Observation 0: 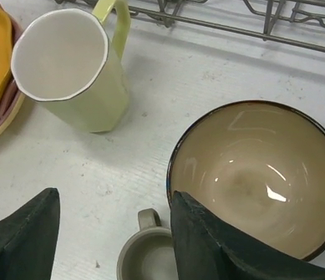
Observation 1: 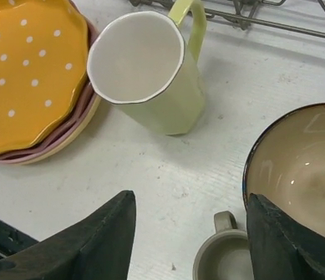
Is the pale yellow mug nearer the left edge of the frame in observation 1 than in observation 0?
No.
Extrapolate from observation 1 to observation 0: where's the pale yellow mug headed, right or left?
Left.
